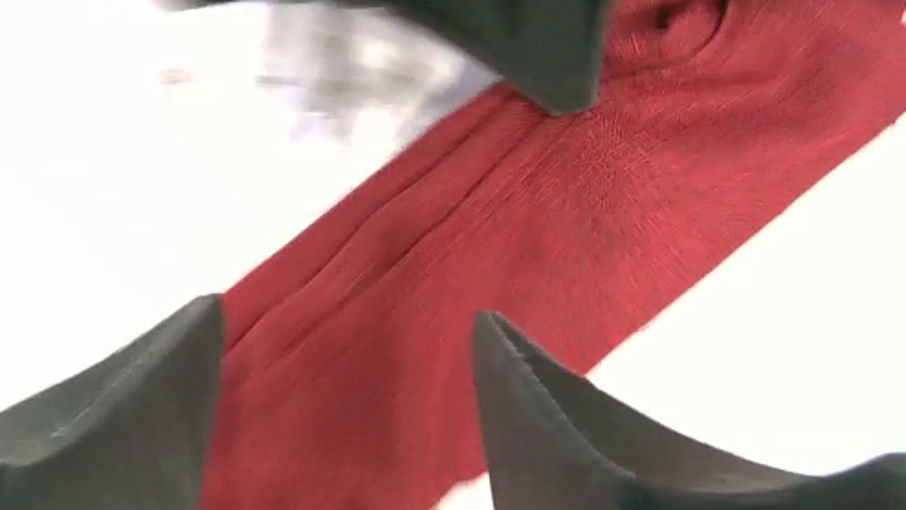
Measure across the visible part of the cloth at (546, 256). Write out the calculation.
Actual span: about 8.1 cm
Opposite edges: (435, 126), (618, 341)
Span in the image = sqrt((618 - 435)^2 + (341 - 126)^2) = 282 px
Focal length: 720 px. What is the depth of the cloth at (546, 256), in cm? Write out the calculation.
Distance from the camera = focal length * actual span / span in the image = 720 * 8.1 / 282 = 20.7 cm
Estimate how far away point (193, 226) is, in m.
0.212
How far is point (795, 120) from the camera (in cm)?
20.0
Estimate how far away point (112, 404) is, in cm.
9.2
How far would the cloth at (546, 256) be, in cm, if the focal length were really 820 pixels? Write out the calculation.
Distance from the camera = focal length * actual span / span in the image = 820 * 8.1 / 282 = 23.6 cm
